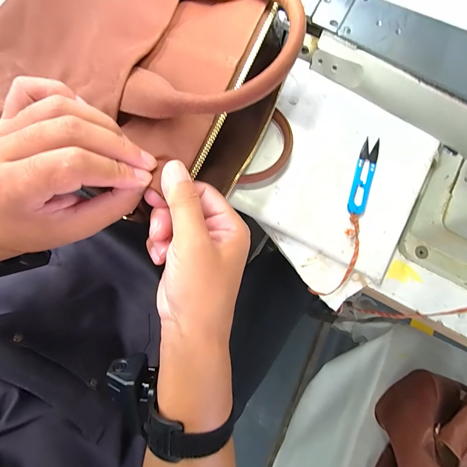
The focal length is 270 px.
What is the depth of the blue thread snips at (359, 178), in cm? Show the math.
Edges: (377, 139), (358, 216)
Actual size ≈ 9.2 cm
Size in the image = sqrt((377 - 358)^2 + (216 - 139)^2) = 79 px
Distance from the camera = focal length * actual size / size in the image = 270 * 9.2 / 79 = 31.4 cm
